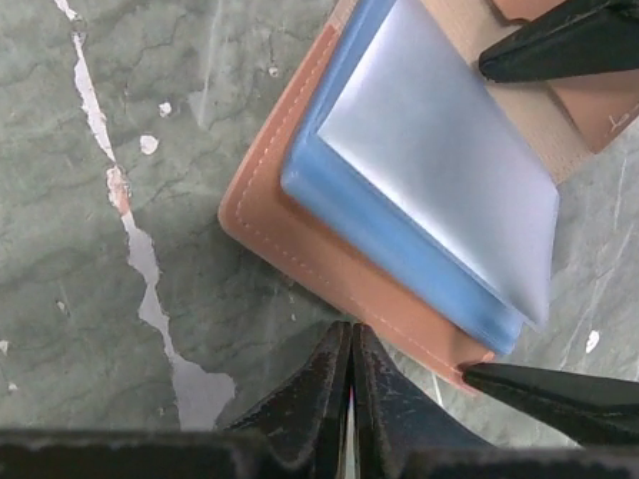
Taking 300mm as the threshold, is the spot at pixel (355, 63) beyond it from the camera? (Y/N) N.
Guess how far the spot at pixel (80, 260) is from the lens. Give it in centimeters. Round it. I'd say 12cm.
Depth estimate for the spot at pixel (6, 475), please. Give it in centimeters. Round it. 3cm.
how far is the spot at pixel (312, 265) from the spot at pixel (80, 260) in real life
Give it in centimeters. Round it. It comes to 6cm.
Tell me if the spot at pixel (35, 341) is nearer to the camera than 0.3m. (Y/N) Y.
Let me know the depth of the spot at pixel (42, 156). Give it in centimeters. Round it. 12cm or so.
